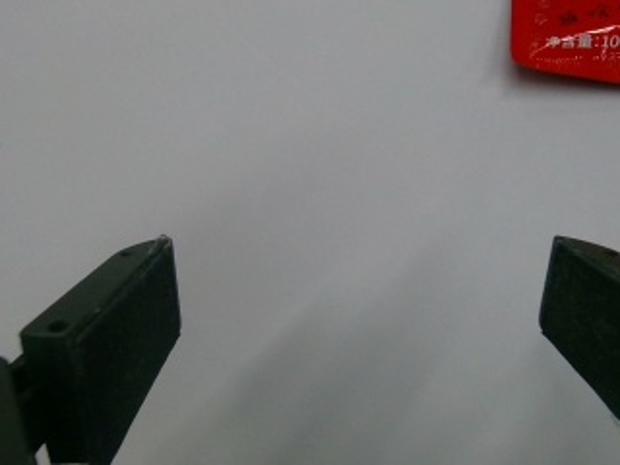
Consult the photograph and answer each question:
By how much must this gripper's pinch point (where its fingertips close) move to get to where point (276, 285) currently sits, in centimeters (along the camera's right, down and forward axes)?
(-2.3, 1.2, 3.7)

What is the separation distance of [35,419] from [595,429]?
0.440 feet

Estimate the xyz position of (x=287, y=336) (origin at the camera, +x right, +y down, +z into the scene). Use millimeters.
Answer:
(-7, 35, 140)

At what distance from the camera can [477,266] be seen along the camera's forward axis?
0.145m

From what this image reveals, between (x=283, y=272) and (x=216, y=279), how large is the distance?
0.025 metres

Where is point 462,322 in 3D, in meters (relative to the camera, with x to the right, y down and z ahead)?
(0.049, 0.029, 0.135)

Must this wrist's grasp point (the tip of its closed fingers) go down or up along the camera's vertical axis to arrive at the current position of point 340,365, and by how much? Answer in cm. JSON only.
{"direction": "down", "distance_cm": 3.5}

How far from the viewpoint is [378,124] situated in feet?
0.603

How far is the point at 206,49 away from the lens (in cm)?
22.7

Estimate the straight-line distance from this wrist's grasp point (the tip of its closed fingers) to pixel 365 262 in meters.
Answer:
0.038

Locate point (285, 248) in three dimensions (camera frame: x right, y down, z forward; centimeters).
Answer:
(-0.9, 0.6, 15.7)

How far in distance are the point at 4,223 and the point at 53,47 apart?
12.5 cm

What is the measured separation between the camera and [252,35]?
22.9 centimetres

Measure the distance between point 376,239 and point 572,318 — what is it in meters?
0.076

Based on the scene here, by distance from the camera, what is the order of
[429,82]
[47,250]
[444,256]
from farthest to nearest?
[429,82]
[47,250]
[444,256]

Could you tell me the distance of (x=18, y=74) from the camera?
23.7 cm

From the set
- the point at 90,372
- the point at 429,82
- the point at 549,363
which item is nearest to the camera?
the point at 90,372

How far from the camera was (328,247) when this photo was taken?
156mm

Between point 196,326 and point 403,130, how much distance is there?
0.115 meters

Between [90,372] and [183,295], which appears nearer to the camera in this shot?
[90,372]

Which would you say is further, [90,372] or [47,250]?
[47,250]

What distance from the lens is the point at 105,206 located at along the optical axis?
7.06 inches

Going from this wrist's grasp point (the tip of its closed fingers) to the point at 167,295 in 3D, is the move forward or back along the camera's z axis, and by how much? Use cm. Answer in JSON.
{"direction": "back", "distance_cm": 2.4}

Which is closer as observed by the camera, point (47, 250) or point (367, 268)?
point (367, 268)

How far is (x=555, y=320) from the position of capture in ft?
0.302

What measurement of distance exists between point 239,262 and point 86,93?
0.457 ft

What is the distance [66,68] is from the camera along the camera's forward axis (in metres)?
0.235
